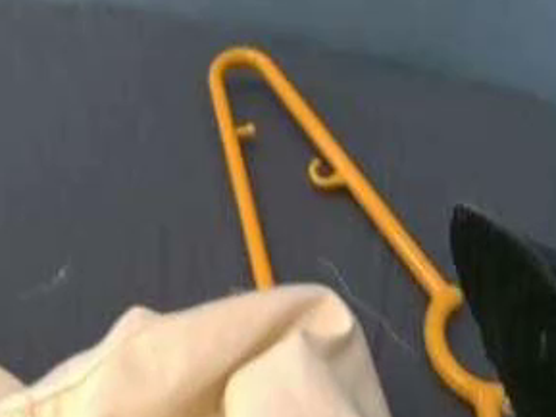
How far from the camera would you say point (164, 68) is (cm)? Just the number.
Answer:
51.8
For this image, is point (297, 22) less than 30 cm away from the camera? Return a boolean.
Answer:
false
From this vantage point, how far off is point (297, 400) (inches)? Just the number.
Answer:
9.7
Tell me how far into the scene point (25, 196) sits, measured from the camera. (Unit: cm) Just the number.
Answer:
39.8
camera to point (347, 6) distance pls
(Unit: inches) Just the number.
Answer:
22.1
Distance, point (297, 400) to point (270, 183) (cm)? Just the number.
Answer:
19.9
